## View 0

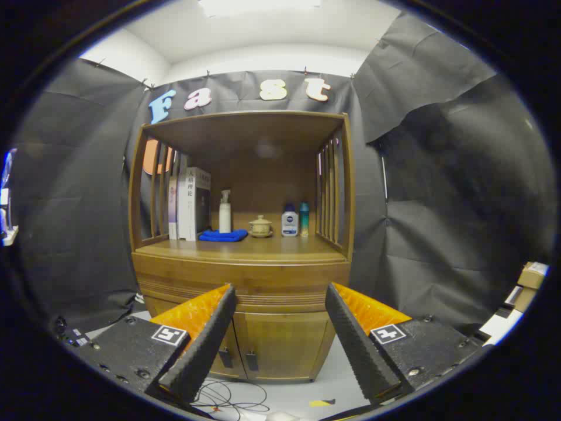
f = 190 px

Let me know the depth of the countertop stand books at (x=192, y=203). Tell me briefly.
Somewhere near 55.8cm.
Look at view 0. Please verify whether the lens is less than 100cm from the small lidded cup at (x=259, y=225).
yes
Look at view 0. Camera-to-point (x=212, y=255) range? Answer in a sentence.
It's roughly 41.7cm from the lens.
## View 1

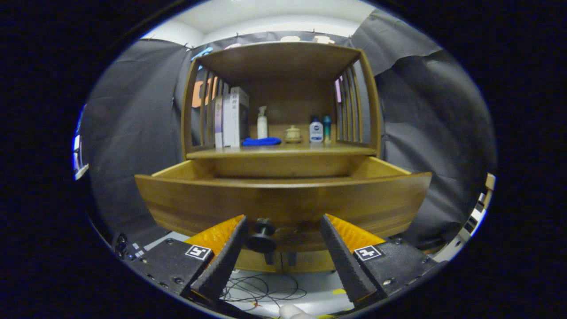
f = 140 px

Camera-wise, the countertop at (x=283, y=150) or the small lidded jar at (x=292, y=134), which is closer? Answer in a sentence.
The countertop is the nearer one.
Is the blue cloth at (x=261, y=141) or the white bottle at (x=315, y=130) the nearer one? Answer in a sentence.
That would be the blue cloth.
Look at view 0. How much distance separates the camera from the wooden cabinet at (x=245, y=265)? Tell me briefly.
Approximately 37.8cm.
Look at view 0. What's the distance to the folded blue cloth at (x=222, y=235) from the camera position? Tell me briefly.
Around 58.7cm.
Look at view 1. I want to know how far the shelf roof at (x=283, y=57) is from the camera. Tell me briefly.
37.4cm, roughly.
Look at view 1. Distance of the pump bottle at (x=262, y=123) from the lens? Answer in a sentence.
The depth is 61.0cm.
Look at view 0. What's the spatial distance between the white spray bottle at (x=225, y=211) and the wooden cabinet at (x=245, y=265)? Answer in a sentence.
The distance is about 35.5cm.
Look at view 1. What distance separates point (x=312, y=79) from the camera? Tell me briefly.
Roughly 57.8cm.
